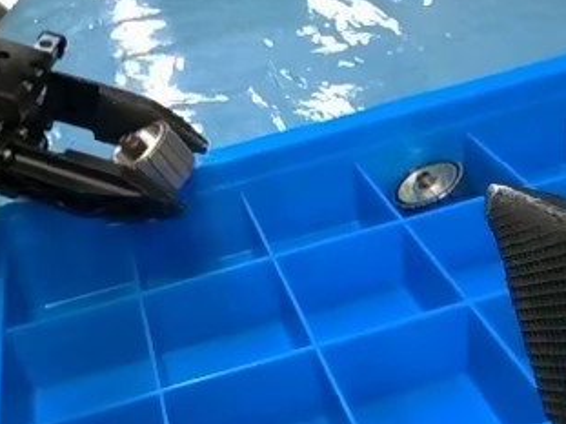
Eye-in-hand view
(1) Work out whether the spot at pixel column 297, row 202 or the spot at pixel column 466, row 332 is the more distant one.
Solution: spot at pixel column 297, row 202
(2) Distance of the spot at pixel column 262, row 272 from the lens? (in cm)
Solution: 28.0
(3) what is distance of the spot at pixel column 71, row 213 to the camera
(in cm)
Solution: 27.6
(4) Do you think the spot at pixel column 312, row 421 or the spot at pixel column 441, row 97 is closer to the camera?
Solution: spot at pixel column 312, row 421
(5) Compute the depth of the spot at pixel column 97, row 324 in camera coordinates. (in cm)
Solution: 27.1
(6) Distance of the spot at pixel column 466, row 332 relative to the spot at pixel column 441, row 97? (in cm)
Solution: 11.6
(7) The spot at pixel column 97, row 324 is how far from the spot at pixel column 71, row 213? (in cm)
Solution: 4.4
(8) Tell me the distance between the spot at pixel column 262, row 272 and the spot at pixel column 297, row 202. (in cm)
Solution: 5.3
